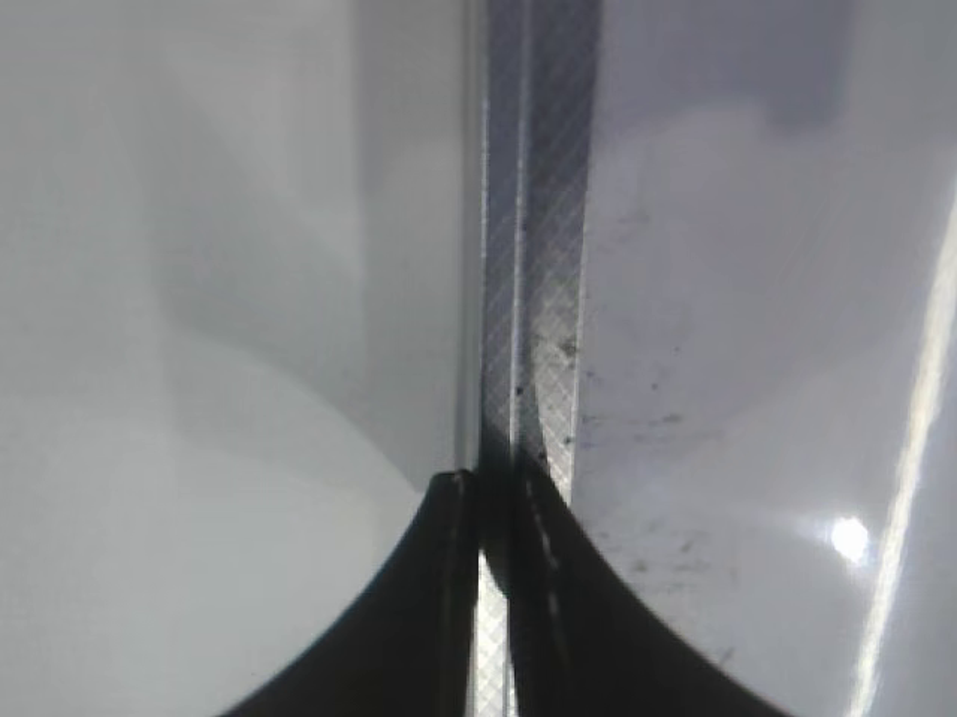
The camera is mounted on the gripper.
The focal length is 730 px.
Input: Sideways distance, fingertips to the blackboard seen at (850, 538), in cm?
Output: right by 6.5
